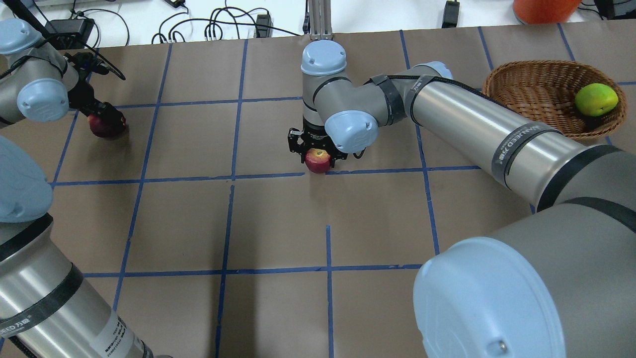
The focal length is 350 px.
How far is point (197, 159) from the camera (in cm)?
92.1
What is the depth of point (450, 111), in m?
0.457
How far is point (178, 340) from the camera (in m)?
0.740
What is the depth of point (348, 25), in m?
1.202
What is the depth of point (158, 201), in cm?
87.4
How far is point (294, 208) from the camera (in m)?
0.852
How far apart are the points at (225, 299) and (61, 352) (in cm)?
38.9
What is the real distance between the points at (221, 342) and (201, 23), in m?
1.049
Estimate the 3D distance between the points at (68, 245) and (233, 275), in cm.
41.7
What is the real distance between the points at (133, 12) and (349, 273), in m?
1.237
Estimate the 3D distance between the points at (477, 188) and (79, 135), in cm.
107.8
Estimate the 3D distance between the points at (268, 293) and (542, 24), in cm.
110.4
